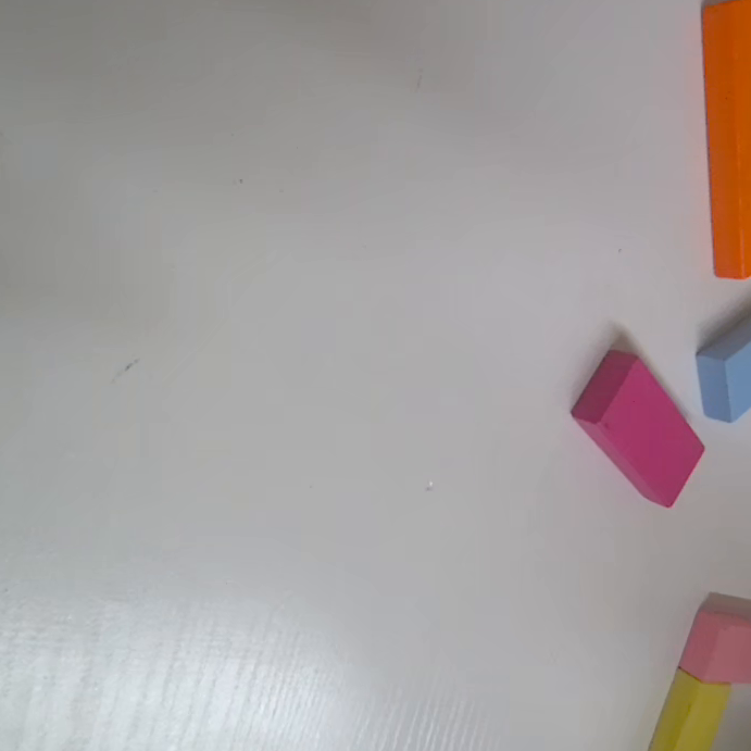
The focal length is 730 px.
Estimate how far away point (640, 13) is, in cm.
23.8
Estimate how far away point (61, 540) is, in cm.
17.9
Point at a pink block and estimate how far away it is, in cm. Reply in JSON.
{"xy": [630, 417], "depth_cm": 26.6}
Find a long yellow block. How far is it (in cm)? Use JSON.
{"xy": [696, 703], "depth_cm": 34.4}
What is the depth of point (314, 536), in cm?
21.9
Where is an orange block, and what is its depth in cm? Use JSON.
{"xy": [747, 24], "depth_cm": 24.9}
